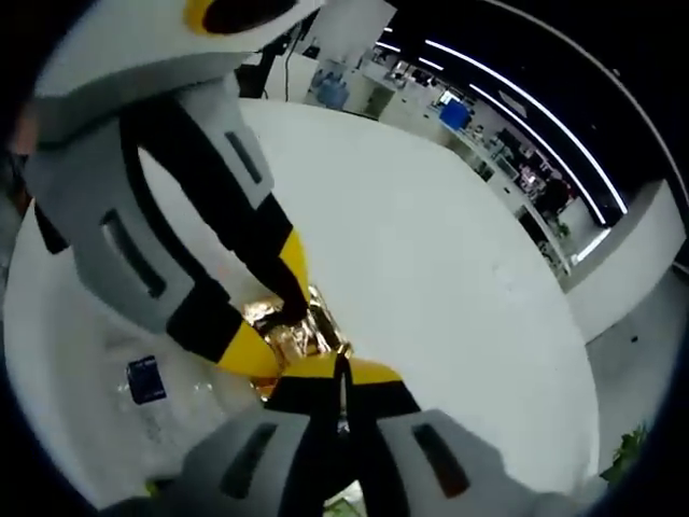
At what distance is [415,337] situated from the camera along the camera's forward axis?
15.3cm

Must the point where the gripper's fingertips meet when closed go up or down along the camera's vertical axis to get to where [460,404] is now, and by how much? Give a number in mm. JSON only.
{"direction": "down", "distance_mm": 59}

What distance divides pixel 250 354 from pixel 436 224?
268 millimetres

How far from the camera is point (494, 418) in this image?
13.1 centimetres

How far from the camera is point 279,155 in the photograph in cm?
22.2

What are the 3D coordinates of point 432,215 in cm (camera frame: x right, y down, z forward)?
(12.1, -5.6, 28.5)

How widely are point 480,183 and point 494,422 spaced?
0.765 metres

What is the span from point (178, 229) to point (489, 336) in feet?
0.963

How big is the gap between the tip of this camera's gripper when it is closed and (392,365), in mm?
26

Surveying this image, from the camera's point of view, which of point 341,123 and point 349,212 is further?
point 341,123

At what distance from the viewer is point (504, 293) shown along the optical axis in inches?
10.26

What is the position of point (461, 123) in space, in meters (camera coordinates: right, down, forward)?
(1.389, -1.572, 2.033)

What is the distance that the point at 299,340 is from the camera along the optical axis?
0.117 metres

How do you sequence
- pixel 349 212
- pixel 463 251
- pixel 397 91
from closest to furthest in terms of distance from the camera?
pixel 349 212, pixel 463 251, pixel 397 91

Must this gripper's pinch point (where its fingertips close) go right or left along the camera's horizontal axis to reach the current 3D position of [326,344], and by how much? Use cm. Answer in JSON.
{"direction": "left", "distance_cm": 2.0}

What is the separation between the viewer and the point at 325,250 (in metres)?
0.168

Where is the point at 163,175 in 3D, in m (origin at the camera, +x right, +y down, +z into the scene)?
(-0.157, -0.072, 0.141)

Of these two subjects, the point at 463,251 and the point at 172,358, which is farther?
the point at 463,251

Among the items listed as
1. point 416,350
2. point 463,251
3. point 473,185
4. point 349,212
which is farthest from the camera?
point 473,185

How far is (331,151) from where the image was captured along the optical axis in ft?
0.906

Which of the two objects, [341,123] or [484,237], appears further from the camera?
[341,123]

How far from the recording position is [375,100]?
298.4 cm

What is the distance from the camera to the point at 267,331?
0.112 metres

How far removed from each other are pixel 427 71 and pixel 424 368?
575.9 centimetres

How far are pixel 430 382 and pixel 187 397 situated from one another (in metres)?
0.151

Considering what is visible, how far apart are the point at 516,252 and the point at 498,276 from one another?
0.208 m

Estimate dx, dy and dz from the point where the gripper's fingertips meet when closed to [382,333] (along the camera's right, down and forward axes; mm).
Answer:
(16, -4, 17)
